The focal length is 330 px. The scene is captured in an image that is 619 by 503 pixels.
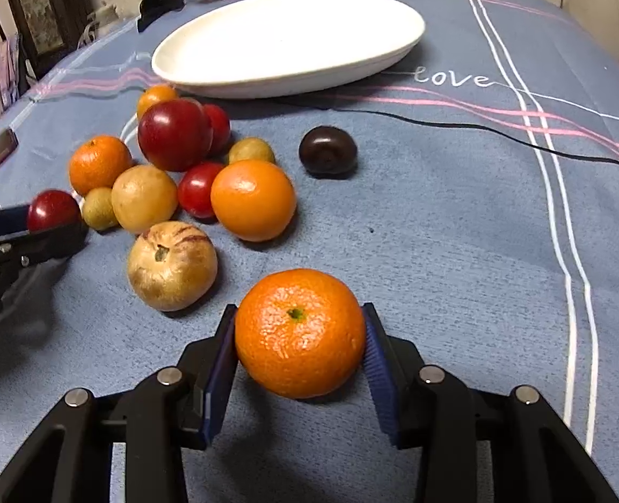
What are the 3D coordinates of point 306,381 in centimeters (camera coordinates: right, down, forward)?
(-0.1, 3.9, 9.4)

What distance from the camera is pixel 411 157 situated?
0.175m

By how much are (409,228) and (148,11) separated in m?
0.616

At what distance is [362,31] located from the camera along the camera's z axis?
273mm

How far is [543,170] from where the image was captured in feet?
0.514

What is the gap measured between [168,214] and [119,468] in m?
0.128

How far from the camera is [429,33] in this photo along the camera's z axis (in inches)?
10.60

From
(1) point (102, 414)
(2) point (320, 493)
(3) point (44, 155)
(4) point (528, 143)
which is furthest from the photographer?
(3) point (44, 155)

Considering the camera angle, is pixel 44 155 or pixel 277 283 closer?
pixel 277 283

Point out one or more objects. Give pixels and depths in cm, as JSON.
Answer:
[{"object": "small orange mandarin", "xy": [300, 333], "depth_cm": 9.5}]

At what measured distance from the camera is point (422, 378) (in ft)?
0.250

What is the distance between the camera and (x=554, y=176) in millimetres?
154

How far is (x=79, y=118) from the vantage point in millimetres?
267

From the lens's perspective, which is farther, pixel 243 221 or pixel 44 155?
pixel 44 155

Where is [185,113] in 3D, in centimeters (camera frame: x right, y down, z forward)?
(-6.3, -6.9, 14.8)

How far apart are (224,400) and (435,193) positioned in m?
0.136

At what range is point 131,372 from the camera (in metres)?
0.122

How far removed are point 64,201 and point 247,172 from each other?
0.392 feet
